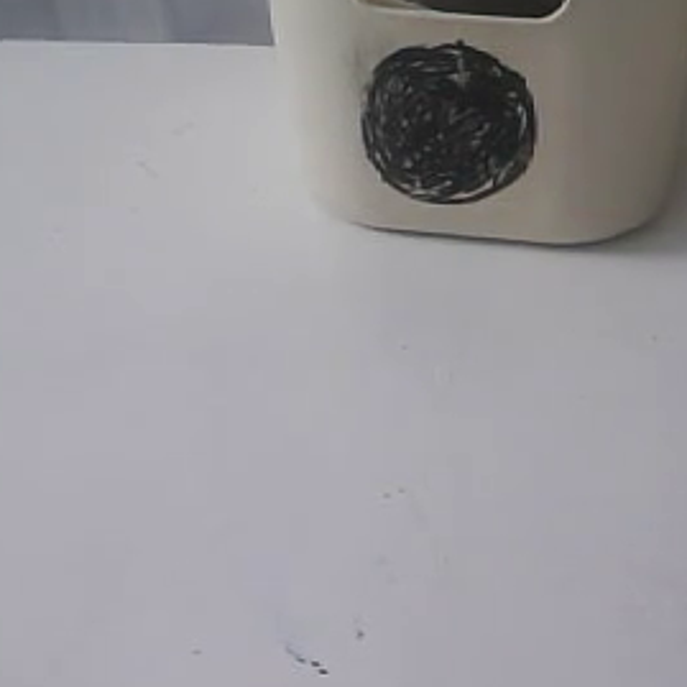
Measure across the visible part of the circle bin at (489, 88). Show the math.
Real span ≈ 14.8 cm
Edge pixels: (292, 91), (683, 91)
Apparent span = 683 − 292 = 391 px
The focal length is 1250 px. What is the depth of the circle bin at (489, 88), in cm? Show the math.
Distance = focal length × real span / apparent span = 1250 × 14.8 / 391 = 47.3 cm
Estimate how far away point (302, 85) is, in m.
0.47
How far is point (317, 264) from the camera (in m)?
0.50
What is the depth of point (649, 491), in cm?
38.8
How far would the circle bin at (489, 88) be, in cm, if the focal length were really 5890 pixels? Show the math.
Distance = focal length × real span / apparent span = 5890 × 14.8 / 391 = 222.9 cm
